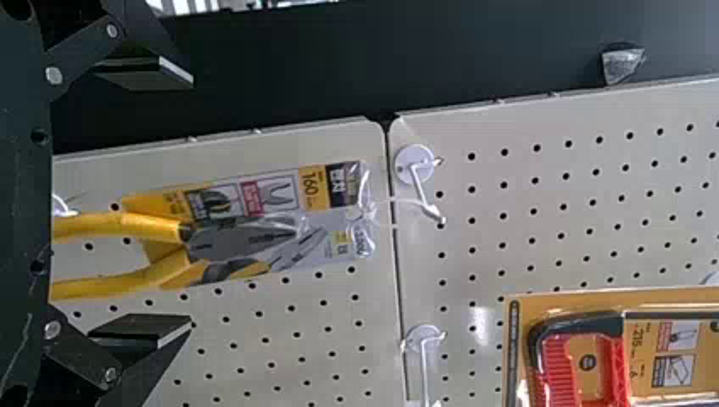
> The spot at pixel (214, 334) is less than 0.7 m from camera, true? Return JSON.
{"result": true}
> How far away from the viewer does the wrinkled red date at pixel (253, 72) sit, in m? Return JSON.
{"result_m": null}
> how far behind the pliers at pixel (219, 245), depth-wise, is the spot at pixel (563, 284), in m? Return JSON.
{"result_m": 0.153}
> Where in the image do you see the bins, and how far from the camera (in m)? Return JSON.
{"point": null, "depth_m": null}
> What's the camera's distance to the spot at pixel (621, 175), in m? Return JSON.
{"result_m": 0.331}
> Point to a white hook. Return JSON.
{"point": [419, 173]}
